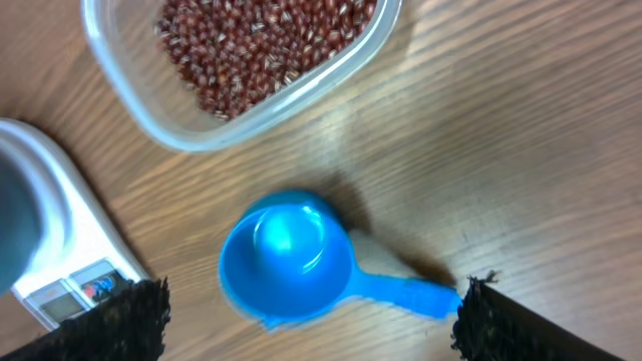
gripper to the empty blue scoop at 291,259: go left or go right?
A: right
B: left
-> B
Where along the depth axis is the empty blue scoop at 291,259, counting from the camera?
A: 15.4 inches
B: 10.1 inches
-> B
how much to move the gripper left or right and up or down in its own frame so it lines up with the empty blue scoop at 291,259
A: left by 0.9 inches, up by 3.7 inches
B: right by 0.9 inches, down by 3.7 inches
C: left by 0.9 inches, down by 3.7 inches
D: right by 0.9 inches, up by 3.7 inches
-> C
